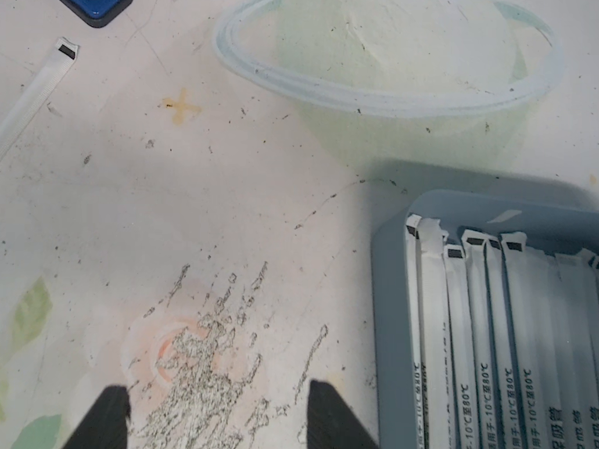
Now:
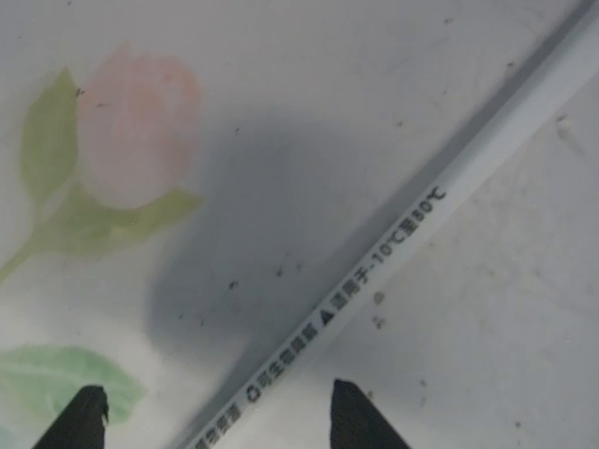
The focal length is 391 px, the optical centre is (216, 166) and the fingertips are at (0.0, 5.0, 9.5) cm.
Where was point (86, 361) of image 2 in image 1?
out of view
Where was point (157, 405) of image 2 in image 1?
out of view
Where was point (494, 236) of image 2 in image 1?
[28, 160]
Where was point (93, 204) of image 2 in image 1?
out of view
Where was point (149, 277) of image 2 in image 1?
out of view
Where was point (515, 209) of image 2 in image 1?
[36, 145]
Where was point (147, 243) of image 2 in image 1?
out of view
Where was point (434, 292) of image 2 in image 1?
[2, 193]
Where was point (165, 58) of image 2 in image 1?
out of view
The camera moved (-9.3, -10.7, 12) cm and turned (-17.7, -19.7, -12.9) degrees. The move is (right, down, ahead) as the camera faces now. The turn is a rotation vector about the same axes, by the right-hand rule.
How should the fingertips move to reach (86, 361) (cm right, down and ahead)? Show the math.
In image 1: out of view, so can't triangulate
Estimated depth: about 12.3 cm
Right of the camera: about -4.1 cm
Down from the camera: about 5.7 cm
Offset = (right, down, depth) - fingertips = (-4.1, 5.7, 12.3) - (0.0, 5.0, 9.5) = (-4.1, 0.7, 2.8) cm
Would closing now pinch that exact spot? no
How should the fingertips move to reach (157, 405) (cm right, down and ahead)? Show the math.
In image 1: out of view, so can't triangulate
Estimated depth: about 12.1 cm
Right of the camera: about -1.8 cm
Down from the camera: about 6.9 cm
Offset = (right, down, depth) - fingertips = (-1.8, 6.9, 12.1) - (0.0, 5.0, 9.5) = (-1.8, 1.9, 2.6) cm
Would closing now pinch that exact spot? no
